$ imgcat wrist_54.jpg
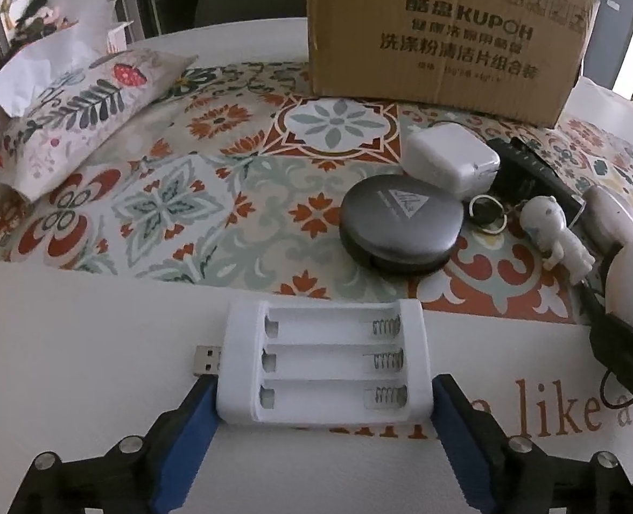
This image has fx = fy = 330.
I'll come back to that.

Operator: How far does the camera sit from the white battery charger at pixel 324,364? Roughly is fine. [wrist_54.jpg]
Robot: approx. 117 mm
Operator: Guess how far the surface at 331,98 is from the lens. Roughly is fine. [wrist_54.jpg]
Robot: approx. 256 mm
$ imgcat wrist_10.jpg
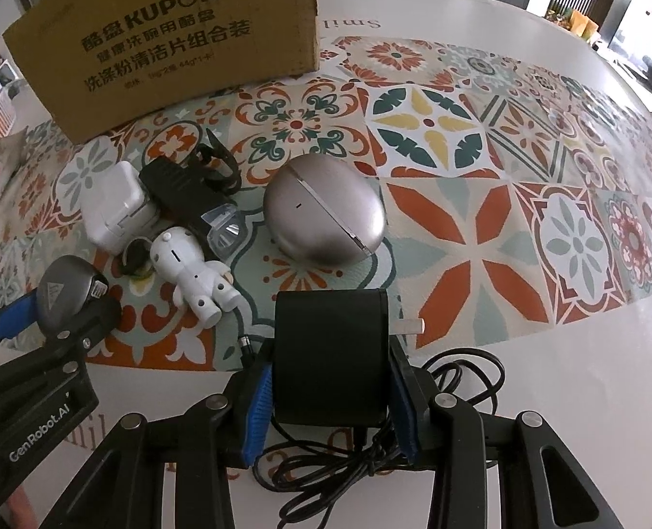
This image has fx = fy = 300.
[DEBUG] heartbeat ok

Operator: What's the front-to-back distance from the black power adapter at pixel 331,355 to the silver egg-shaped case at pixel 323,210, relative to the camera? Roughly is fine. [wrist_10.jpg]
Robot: approx. 26 mm
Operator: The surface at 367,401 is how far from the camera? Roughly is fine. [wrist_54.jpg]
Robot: approx. 107 mm
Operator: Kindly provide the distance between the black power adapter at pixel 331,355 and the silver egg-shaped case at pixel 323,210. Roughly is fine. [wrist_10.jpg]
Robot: approx. 60 mm
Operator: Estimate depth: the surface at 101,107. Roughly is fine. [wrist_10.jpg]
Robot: approx. 166 mm
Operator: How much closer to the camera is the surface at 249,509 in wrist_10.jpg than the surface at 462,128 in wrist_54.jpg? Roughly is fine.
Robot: 74 mm
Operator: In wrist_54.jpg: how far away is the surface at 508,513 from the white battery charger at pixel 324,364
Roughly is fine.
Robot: approx. 84 mm
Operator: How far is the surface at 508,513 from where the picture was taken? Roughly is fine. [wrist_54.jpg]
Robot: approx. 42 mm
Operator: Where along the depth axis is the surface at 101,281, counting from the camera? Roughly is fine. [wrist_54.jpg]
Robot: approx. 151 mm
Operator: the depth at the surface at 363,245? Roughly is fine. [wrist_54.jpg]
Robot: approx. 132 mm
